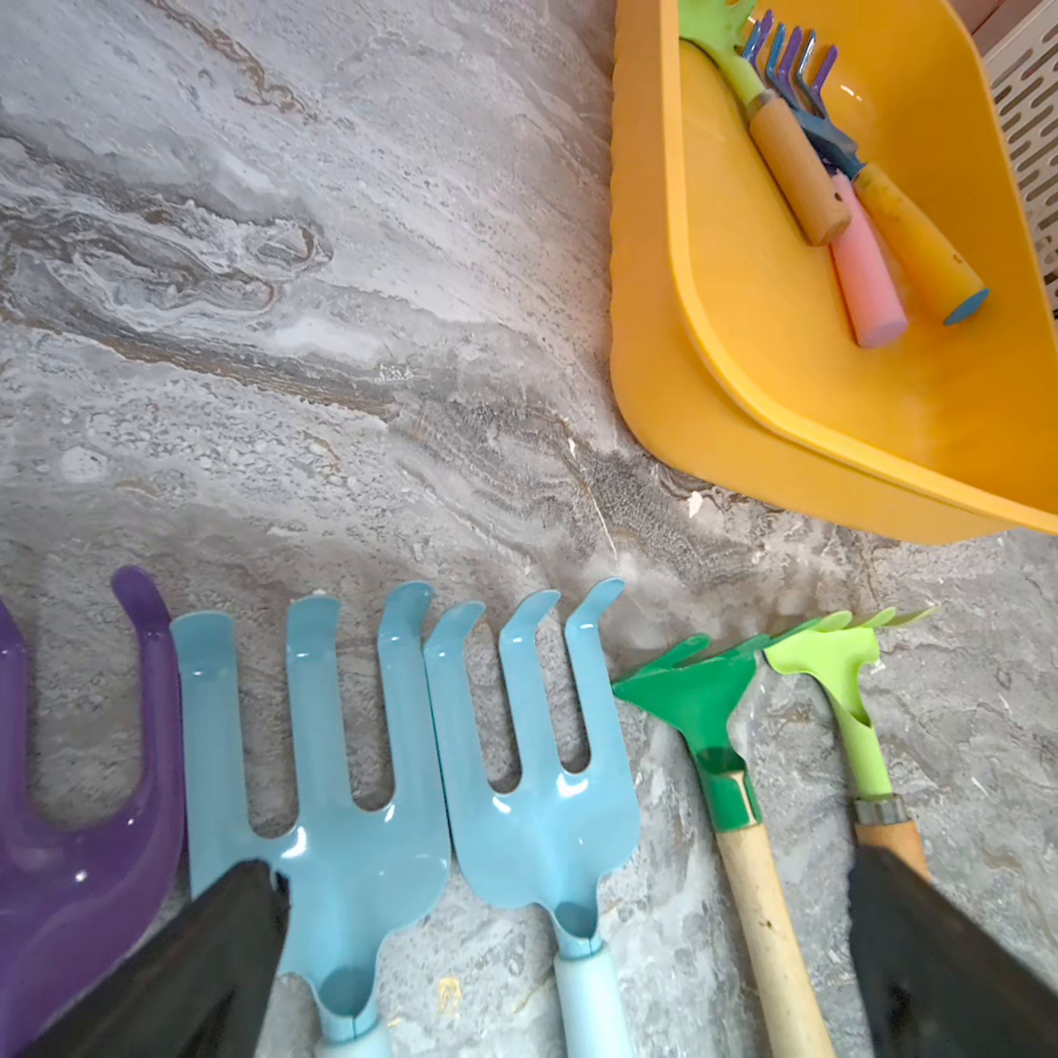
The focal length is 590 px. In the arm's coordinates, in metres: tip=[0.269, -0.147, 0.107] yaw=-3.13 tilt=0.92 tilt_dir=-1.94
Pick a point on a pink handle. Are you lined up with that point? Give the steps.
Pink handle: at (868, 284)
Spot straight below the gripper: (428, 835)
Error right in the picture ≈ 0.221 m
Error up in the picture ≈ 0.254 m
Picture right, in the arm's axes = (cos(yaw), sin(yaw)) = (cos(-3.13), sin(-3.13)) = (-1.000, -0.012)
Picture up, in the arm's axes = (-sin(yaw), cos(yaw)) = (0.012, -1.000)
Move = error right * picture right + error up * picture up = 0.221 * (-1.000, -0.012) + 0.254 * (0.012, -1.000) = (-0.218, -0.257) m
Target = tip + move = (0.269, -0.147) + (-0.218, -0.257) = (0.051, -0.404) m
Distance to move = sqrt((-0.218)^2 + (-0.257)^2) = 0.337 m
Lined up (within 0.02 m)? 0.337 >= 0.02, so no
